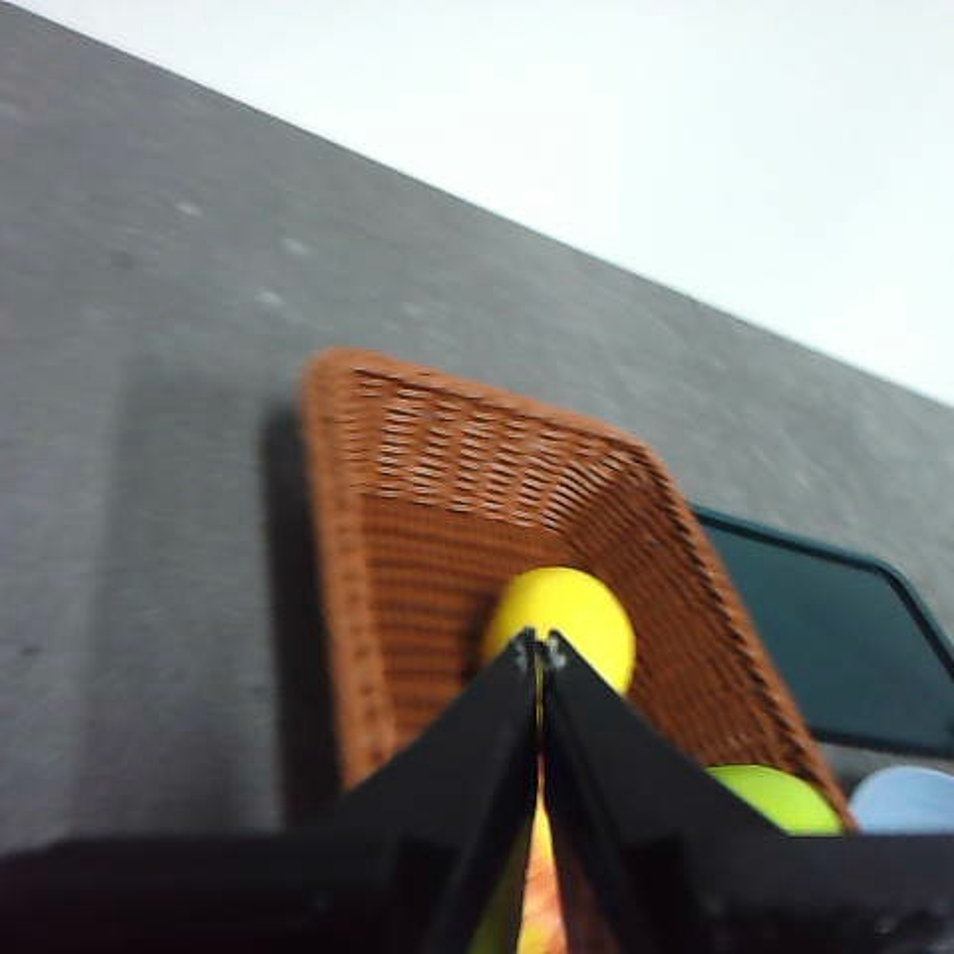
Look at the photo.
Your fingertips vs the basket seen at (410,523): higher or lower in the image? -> Lower.
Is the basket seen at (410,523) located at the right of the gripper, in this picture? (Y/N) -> N
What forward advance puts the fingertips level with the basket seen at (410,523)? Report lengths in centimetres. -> 26.2 centimetres forward.
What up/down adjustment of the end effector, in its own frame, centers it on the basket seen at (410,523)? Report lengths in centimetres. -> 9.1 centimetres down.
